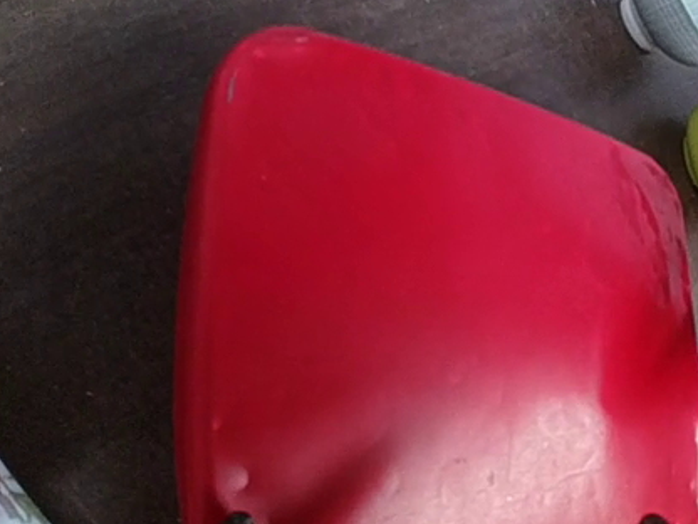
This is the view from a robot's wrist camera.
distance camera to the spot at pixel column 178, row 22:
17.9 centimetres.
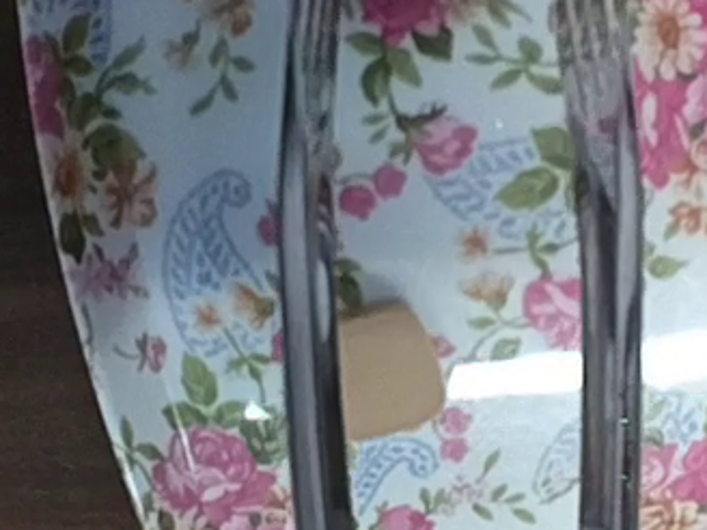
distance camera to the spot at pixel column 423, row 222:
14.4 centimetres.
